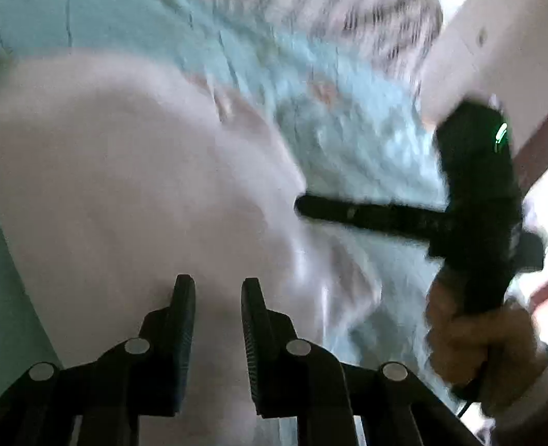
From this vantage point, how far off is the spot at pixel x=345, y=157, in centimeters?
46.8

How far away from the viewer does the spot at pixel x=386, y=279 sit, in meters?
0.341

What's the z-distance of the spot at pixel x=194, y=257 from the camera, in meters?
0.182

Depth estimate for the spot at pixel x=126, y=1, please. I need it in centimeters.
33.9

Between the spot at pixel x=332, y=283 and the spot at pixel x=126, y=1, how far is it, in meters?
0.448

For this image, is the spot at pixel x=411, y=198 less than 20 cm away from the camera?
Nope

